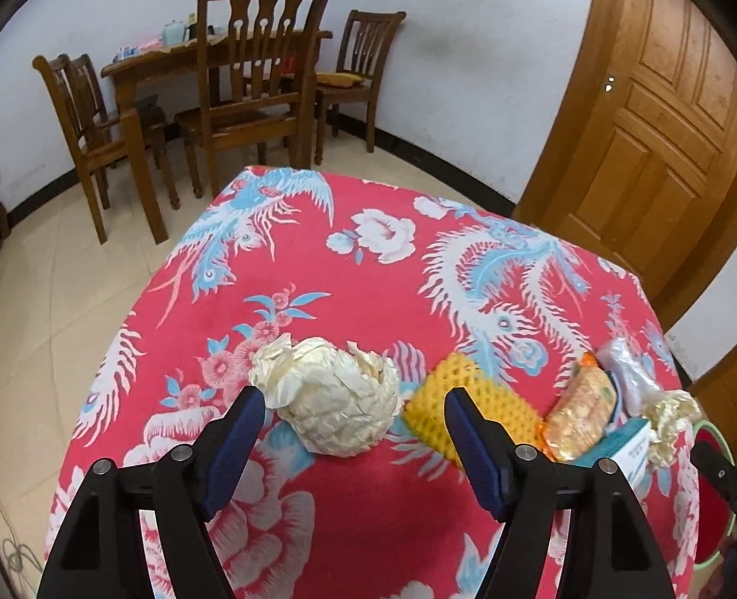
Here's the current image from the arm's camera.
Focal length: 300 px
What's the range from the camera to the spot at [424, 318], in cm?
20.9 centimeters
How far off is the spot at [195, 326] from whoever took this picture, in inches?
6.8 inches
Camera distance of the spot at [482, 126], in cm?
123.5 centimeters
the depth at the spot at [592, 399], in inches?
6.2 inches
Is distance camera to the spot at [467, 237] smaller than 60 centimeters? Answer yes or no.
Yes
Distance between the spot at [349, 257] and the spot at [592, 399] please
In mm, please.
211 millimeters
